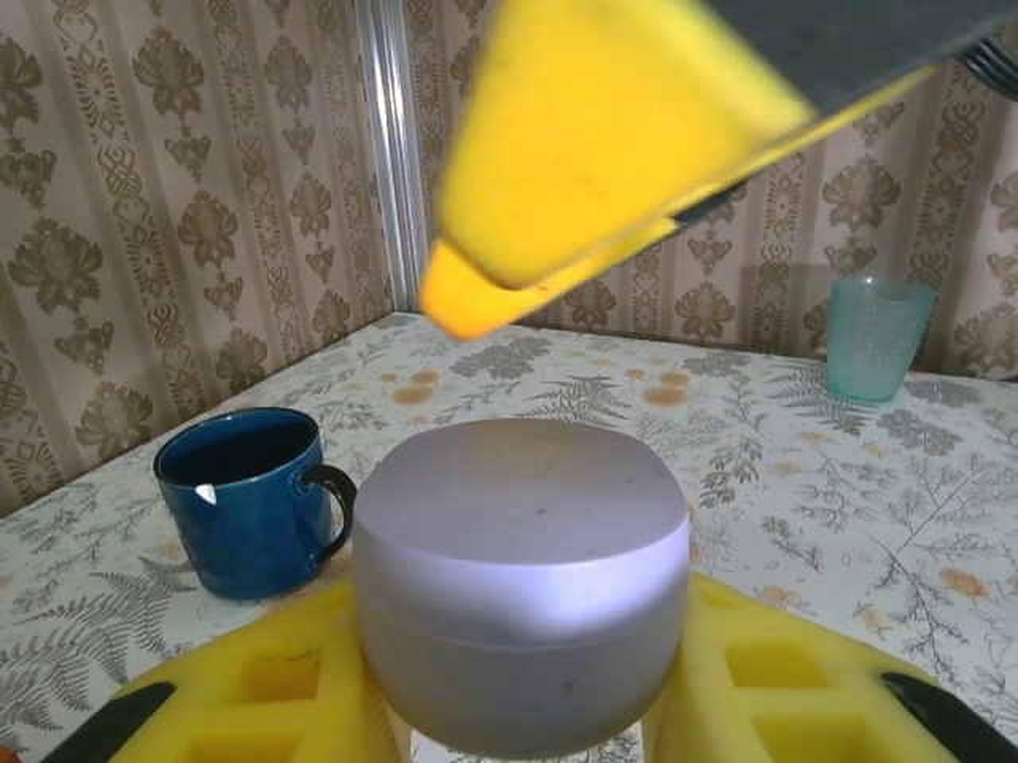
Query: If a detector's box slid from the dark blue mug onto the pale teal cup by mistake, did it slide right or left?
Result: right
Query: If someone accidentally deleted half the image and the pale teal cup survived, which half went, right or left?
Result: left
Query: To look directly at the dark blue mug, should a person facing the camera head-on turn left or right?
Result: right
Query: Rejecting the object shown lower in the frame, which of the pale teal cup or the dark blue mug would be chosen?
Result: the pale teal cup
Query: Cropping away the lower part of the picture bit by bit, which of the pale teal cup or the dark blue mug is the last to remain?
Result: the pale teal cup
